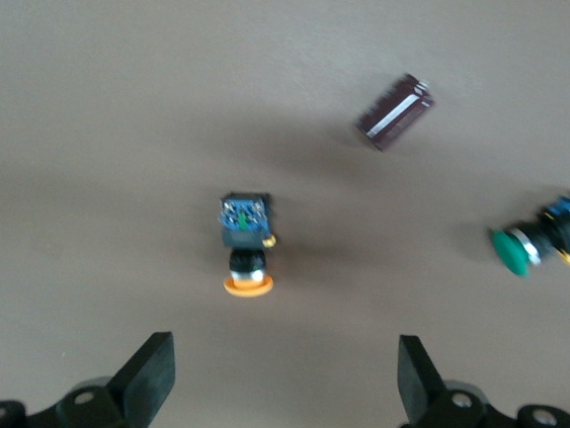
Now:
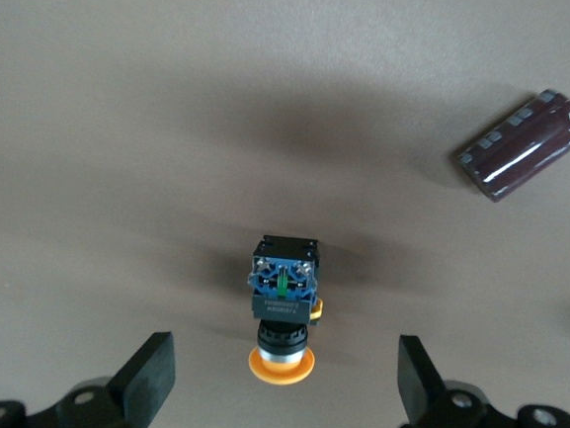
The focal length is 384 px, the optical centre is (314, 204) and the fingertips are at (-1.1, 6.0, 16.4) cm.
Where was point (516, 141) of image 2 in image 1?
[387, 109]
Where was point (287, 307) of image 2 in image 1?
[246, 237]
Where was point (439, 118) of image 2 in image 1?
[342, 98]
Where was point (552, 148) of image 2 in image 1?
[411, 112]
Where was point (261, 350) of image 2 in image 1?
[232, 273]
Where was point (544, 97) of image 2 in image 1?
[402, 78]
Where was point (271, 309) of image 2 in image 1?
[235, 239]
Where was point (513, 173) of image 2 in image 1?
[388, 131]
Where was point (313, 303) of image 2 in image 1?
[265, 235]
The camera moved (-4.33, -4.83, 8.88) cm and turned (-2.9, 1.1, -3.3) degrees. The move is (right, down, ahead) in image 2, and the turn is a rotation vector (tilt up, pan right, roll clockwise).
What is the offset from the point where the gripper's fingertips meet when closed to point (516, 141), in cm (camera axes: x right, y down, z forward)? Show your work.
In image 1: (387, 109)
Lens distortion: small
With the camera's turn undone = (387, 109) rotated by (2.9, -1.1, 3.3) degrees = (386, 93)
Disparity in x = 386 - 516 = -130 px
Pixels from centre = 386 - 314 = 72 px
Depth = (focal length * move right - pixels from centre * move ahead) / disparity = (384 * (-4.33) - 72 * 8.88) / (-130) = (-1662.72 - 639.36) / (-130) = -2302.08 / (-130) = 17.7 cm
Right of the camera = (x - centre x) * depth / focal length = (516 - 314) * 17.7 / 384 = 9.3 cm
Down from the camera = (y - centre y) * depth / focal length = (141 - 204) * 17.7 / 384 = -2.9 cm
Offset = (right, down, depth) - fingertips = (9.3, -2.9, 17.7) - (-1.1, 6.0, 16.4) = (10.4, -8.9, 1.3) cm
Between the fingers? no
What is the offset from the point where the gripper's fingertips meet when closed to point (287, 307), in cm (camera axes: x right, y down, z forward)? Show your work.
In image 1: (246, 237)
Lens distortion: small
With the camera's turn undone = (246, 237) rotated by (2.9, -1.1, 3.3) degrees = (237, 213)
Disparity in y = 213 - 307 = -94 px
Pixels from centre = 213 - 204 = 9 px
Depth = (focal length * move down - pixels from centre * move ahead) / disparity = (384 * (-4.83) - 9 * 8.88) / (-94) = (-1854.72 - 79.92) / (-94) = -1934.64 / (-94) = 20.6 cm
Right of the camera = (x - centre x) * depth / focal length = (287 - 314) * 20.6 / 384 = -1.4 cm
Down from the camera = (y - centre y) * depth / focal length = (307 - 204) * 20.6 / 384 = 5.5 cm
Offset = (right, down, depth) - fingertips = (-1.4, 5.5, 20.6) - (-1.1, 6.0, 16.4) = (-0.3, -0.5, 4.2) cm
Between the fingers? no
